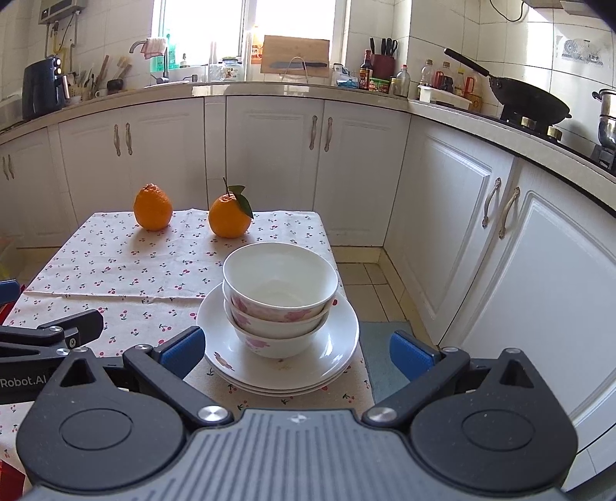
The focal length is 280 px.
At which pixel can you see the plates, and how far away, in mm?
(338,346), 303 mm

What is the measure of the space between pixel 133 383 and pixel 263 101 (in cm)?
111.4

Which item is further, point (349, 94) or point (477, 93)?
point (477, 93)

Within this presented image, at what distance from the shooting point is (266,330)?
0.25 m

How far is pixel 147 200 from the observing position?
19.26 inches

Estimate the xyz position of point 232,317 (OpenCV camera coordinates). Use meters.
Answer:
(-0.061, 0.049, 0.261)

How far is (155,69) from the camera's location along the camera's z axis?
116.0 cm

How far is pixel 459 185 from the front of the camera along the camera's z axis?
2.501 feet

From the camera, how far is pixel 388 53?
117.2 centimetres

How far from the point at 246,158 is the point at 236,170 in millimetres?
66

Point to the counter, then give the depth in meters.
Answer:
[373,101], 0.959 meters

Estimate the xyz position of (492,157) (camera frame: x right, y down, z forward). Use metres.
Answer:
(0.512, -0.281, 0.588)

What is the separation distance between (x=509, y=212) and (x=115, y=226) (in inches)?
36.75

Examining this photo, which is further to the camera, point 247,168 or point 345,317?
point 247,168

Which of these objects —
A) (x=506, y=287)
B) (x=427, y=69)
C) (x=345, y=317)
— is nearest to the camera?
(x=345, y=317)

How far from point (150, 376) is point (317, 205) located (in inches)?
48.31

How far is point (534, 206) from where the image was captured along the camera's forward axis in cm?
47.8

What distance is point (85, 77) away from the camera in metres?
1.04

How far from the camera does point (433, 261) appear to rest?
3.087 ft
